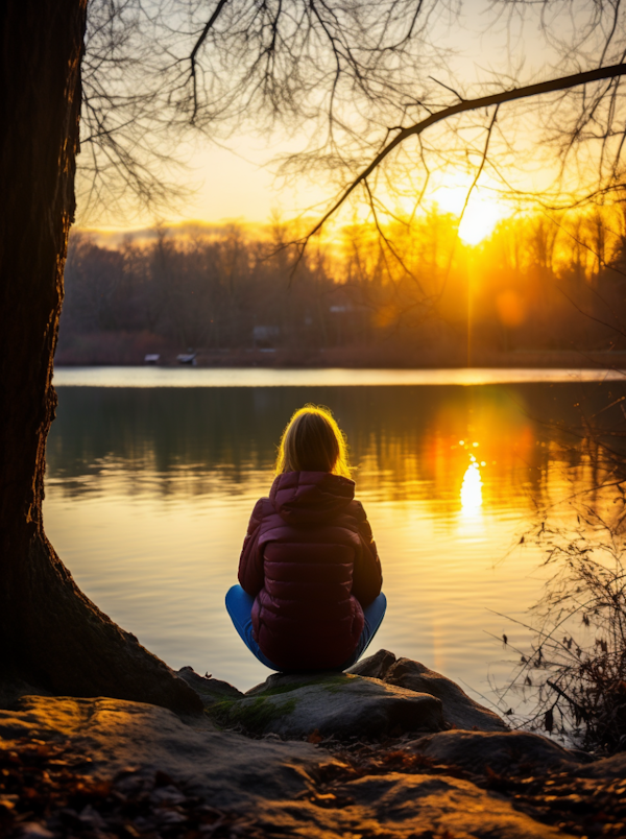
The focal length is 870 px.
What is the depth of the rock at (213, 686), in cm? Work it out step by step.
Endpoints: (175, 672), (239, 698)
True size ≈ 38.0 cm
Size in pixels = √((239 - 175)² + (698 - 672)²) = 69 px
Depth = focal length × true size / size in pixels = 870 × 38.0 / 69 = 479.1 cm
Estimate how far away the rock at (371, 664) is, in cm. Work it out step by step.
Endpoints: (347, 673), (389, 651)
True size ≈ 27.2 cm
Size in pixels = √((389 - 347)² + (673 - 651)²) = 47 px
Depth = focal length × true size / size in pixels = 870 × 27.2 / 47 = 503.5 cm
